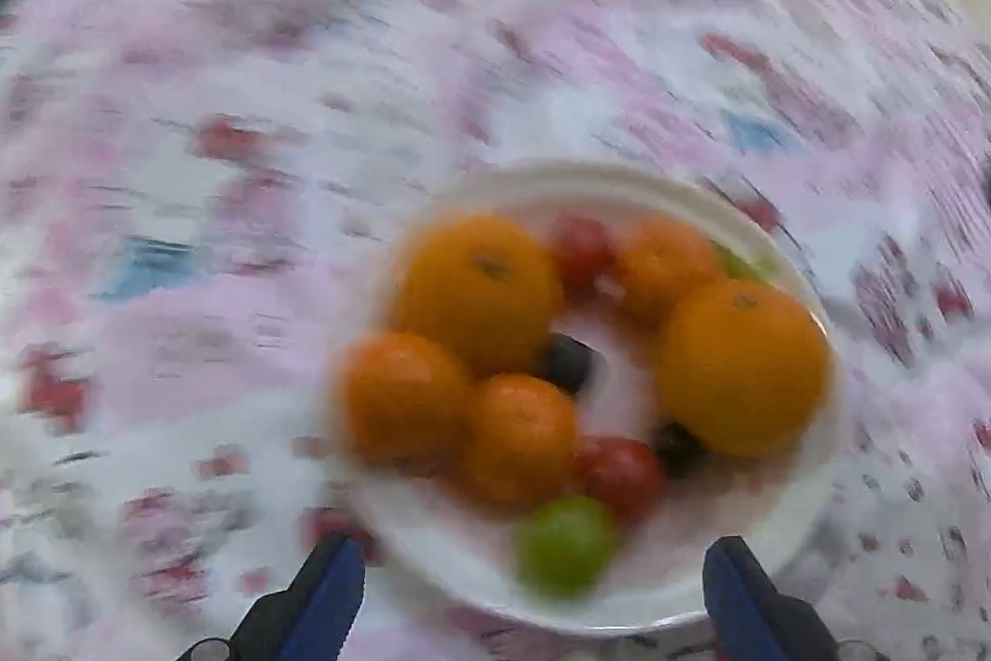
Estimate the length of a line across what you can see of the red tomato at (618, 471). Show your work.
Actual span ≈ 3.4 cm
Opposite edges: (583, 441), (657, 504)
Span in the image = √((657 − 583)² + (504 − 441)²) = 97 px
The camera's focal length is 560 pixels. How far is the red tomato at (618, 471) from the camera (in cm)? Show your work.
Depth = focal length × actual span ÷ span in the image = 560 × 3.4 ÷ 97 = 19.6 cm
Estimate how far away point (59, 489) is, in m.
0.16
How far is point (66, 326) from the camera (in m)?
0.18
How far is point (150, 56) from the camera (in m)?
0.24
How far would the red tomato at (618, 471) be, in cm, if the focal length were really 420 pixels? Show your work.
Depth = focal length × actual span ÷ span in the image = 420 × 3.4 ÷ 97 = 14.7 cm
